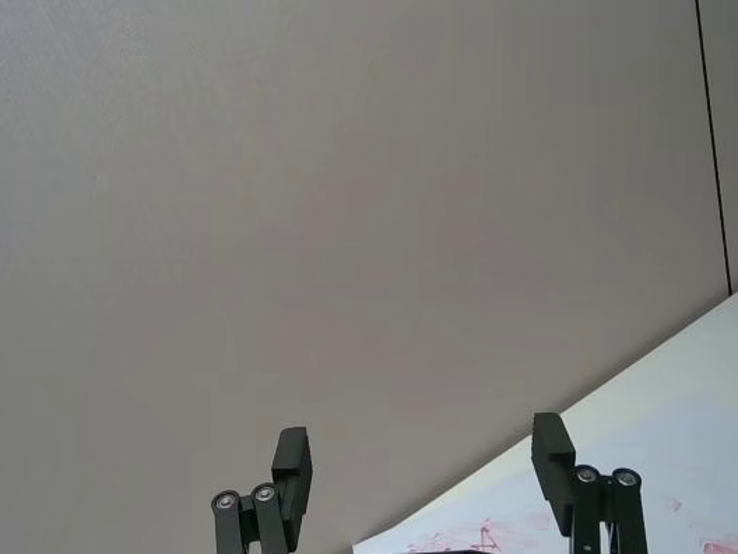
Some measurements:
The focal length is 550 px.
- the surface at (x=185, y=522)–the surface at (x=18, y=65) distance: 26.1 centimetres.
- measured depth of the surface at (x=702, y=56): 49.5 centimetres.
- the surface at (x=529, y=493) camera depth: 35.0 centimetres.
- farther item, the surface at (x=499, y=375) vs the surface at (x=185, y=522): The surface at (x=499, y=375).
